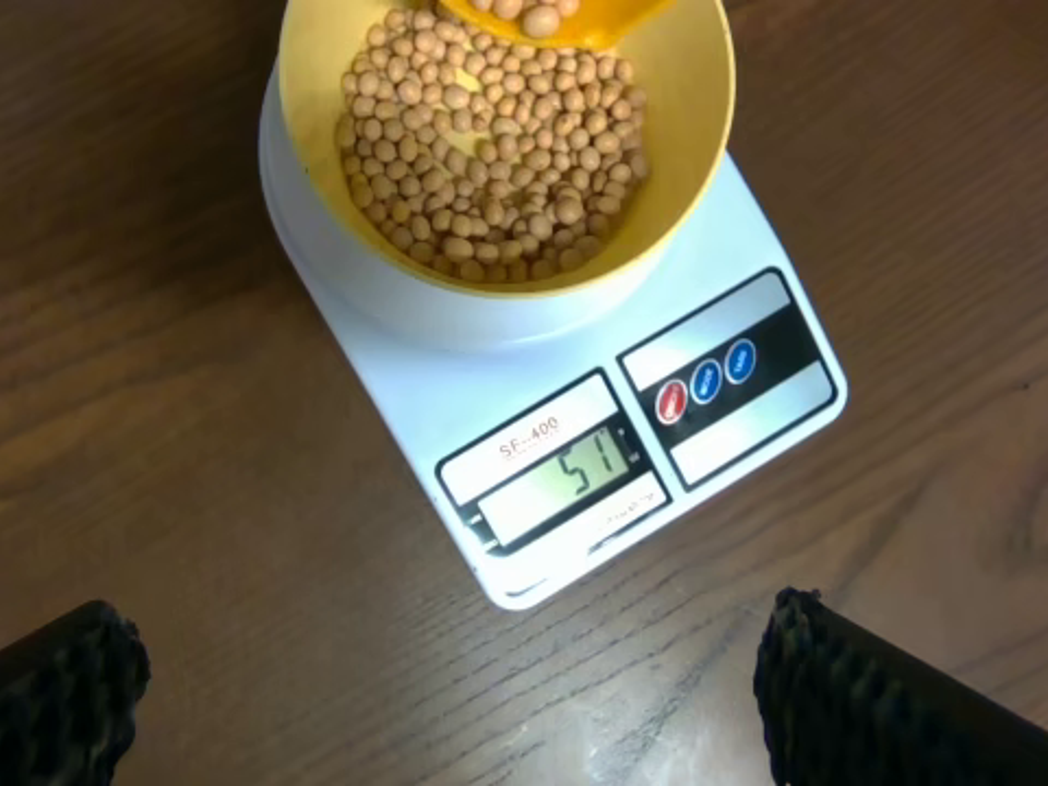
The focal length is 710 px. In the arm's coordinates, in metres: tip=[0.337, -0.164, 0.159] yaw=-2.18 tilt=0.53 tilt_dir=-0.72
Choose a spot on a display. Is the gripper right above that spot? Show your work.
Display: pixel (588, 466)
Spot straight below the gripper: (422, 520)
Offset right in the image ≈ 0.057 m
Offset up in the image ≈ 0.021 m
Image right, in the arm's axes = (cos(yaw), sin(yaw)) = (cos(-2.18), sin(-2.18)) = (-0.572, -0.820)
Image up, in the arm's axes = (-sin(yaw), cos(yaw)) = (0.820, -0.572)
Move = offset right × image right + offset up × image up = 0.057 × (-0.572, -0.820) + 0.021 × (0.820, -0.572) = (-0.015, -0.059) m
New position = tip + move = (0.337, -0.164) + (-0.015, -0.059) = (0.322, -0.223) m
Length of the move = √((-0.015)² + (-0.059)²) = 0.061 m
Lined up (within 0.02 m)? 0.061 ≥ 0.02, so no
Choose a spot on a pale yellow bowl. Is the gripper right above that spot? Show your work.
Pale yellow bowl: pixel (675, 51)
Spot straight below the gripper: (422, 520)
Offset right in the image ≈ 0.068 m
Offset up in the image ≈ 0.140 m
Image right, in the arm's axes = (cos(yaw), sin(yaw)) = (cos(-2.18), sin(-2.18)) = (-0.572, -0.820)
Image up, in the arm's axes = (-sin(yaw), cos(yaw)) = (0.820, -0.572)
Move = offset right × image right + offset up × image up = 0.068 × (-0.572, -0.820) + 0.140 × (0.820, -0.572) = (0.076, -0.136) m
New position = tip + move = (0.337, -0.164) + (0.076, -0.136) = (0.413, -0.300) m
Length of the move = √(0.076² + (-0.136)²) = 0.156 m
Lined up (within 0.02 m)? 0.156 ≥ 0.02, so no
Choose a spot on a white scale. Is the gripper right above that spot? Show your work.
White scale: pixel (660, 400)
Spot straight below the gripper: (422, 520)
Offset right in the image ≈ 0.082 m
Offset up in the image ≈ 0.044 m
Image right, in the arm's axes = (cos(yaw), sin(yaw)) = (cos(-2.18), sin(-2.18)) = (-0.572, -0.820)
Image up, in the arm's axes = (-sin(yaw), cos(yaw)) = (0.820, -0.572)
Move = offset right × image right + offset up × image up = 0.082 × (-0.572, -0.820) + 0.044 × (0.820, -0.572) = (-0.011, -0.092) m
New position = tip + move = (0.337, -0.164) + (-0.011, -0.092) = (0.326, -0.256) m
Length of the move = √((-0.011)² + (-0.092)²) = 0.093 m
Lined up (within 0.02 m)? 0.093 ≥ 0.02, so no
